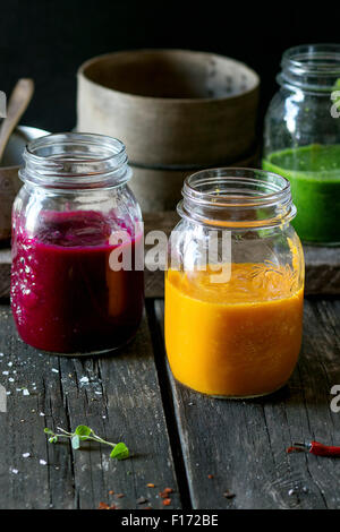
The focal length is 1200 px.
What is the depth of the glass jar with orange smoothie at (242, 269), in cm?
67.8
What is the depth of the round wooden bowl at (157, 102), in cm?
86.3
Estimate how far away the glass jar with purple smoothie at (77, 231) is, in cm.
71.3
